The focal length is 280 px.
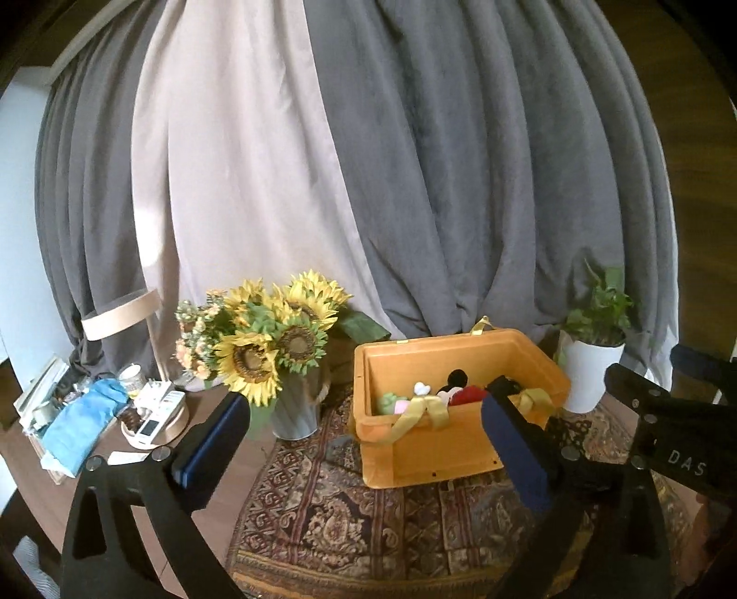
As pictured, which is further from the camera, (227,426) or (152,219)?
(152,219)

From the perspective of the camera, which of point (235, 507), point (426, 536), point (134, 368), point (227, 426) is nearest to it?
point (227, 426)

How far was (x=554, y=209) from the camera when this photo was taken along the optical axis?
1.432 feet

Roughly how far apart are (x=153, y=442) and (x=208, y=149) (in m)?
0.563

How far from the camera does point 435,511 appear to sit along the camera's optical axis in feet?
0.992

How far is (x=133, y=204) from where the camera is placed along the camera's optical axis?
0.435 metres

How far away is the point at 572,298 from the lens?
1.639ft

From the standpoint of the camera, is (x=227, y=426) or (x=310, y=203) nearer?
(x=227, y=426)

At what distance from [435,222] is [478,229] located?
0.308 feet

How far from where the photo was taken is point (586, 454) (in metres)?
0.317

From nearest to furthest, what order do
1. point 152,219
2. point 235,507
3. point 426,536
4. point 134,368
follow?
1. point 426,536
2. point 235,507
3. point 152,219
4. point 134,368

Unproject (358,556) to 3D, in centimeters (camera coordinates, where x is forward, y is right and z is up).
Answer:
(24.8, -0.8, -29.5)

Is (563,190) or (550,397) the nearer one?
(550,397)

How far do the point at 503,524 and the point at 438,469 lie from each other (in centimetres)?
13.0

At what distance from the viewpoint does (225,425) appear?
0.278 feet

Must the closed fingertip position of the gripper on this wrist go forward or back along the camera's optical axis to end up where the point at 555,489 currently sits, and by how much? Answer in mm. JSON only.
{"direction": "back", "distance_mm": 78}

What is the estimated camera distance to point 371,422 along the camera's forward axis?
0.975 ft

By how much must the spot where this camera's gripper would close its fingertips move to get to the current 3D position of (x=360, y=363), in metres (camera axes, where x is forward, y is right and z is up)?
(0.286, -0.007, -0.040)

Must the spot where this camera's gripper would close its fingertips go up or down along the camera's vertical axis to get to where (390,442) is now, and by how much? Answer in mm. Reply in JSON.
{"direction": "down", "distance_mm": 114}

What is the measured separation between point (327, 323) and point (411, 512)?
11.18 inches

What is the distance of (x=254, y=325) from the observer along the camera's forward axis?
325mm

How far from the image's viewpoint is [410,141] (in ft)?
1.269

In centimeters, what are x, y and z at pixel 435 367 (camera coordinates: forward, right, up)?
(47.2, 12.1, -9.4)

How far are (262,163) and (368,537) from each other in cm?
60.7

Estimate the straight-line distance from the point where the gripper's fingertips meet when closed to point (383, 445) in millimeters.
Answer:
221

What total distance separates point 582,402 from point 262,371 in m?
0.550

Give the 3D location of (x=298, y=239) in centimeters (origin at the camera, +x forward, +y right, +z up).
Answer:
(49.0, -12.0, 13.2)
